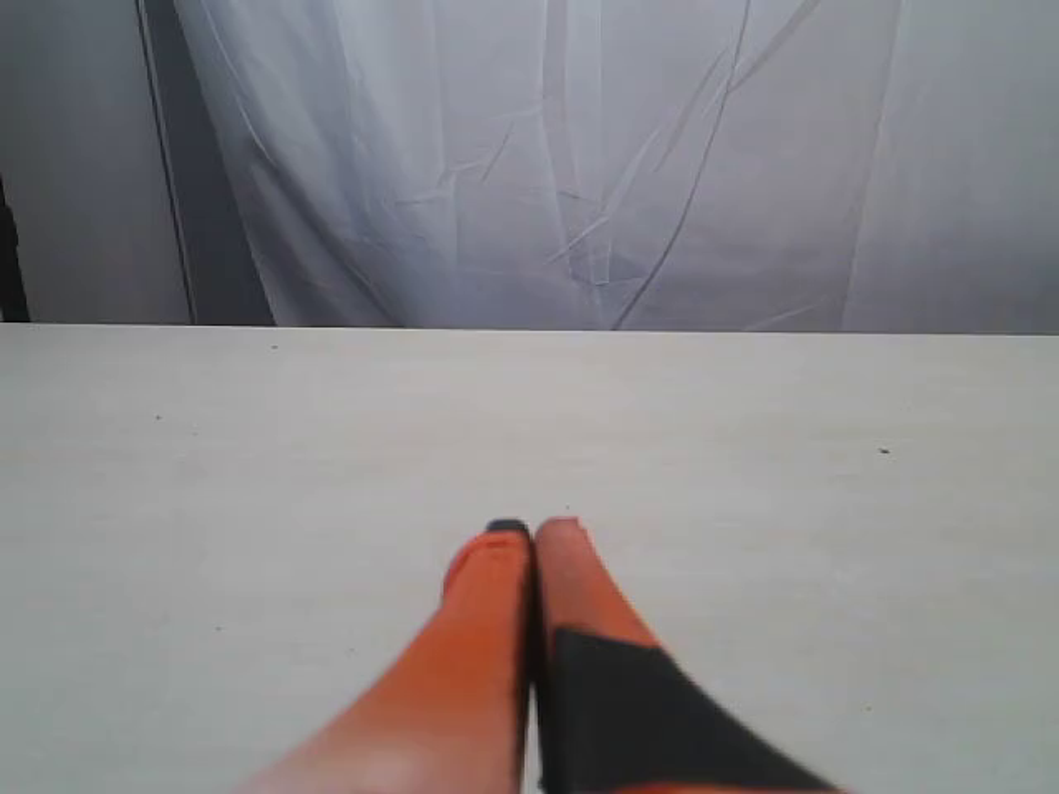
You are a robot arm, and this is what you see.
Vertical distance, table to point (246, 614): 0.0 inches
